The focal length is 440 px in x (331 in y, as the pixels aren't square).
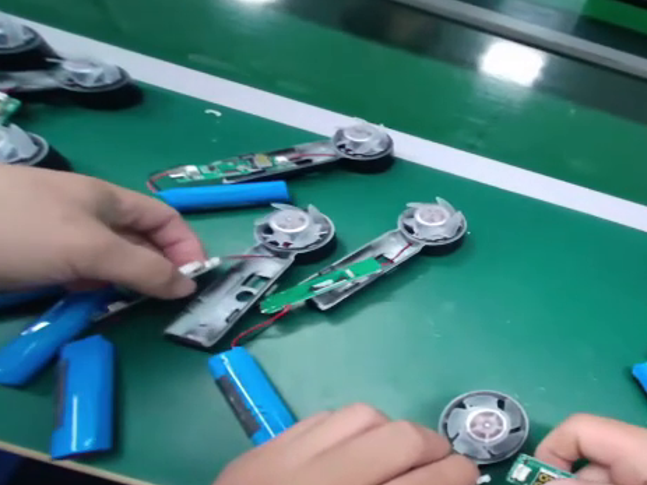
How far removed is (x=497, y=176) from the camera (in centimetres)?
33.7

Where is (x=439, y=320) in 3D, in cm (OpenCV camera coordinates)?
(6.5, 6.1, 25.7)

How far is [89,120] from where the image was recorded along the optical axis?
41.1cm

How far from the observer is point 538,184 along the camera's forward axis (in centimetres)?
32.5

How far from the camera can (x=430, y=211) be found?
276 mm

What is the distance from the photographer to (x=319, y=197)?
1.115 ft

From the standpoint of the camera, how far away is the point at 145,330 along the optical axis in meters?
0.268

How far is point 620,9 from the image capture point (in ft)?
2.029

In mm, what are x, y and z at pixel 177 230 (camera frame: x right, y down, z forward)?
(-68, -7, 279)

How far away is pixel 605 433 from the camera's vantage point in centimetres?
13.9

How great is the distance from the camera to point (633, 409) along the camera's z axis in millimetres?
192
